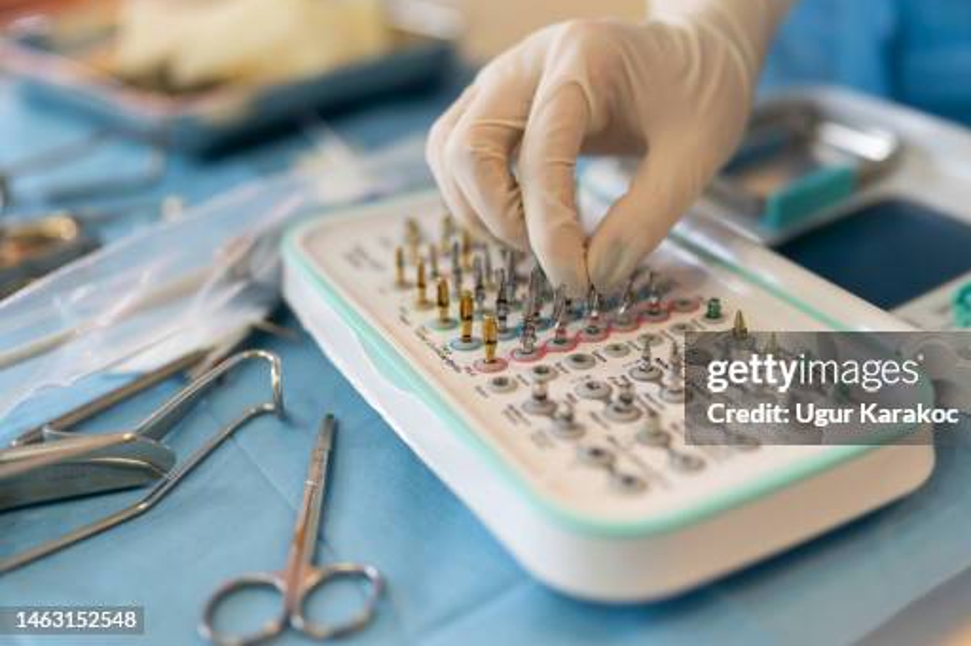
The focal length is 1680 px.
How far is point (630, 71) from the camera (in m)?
0.539
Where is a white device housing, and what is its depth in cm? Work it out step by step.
Pixel: (547, 465)
Edge pixels: (285, 288), (894, 499)
Size in the image = sqrt((894 - 285)^2 + (499 - 288)^2) = 645 px
True size ≈ 17.5 cm
Depth = focal length * true size / size in the image = 1680 * 17.5 / 645 = 45.6 cm
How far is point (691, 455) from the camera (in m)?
0.452
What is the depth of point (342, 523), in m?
0.480
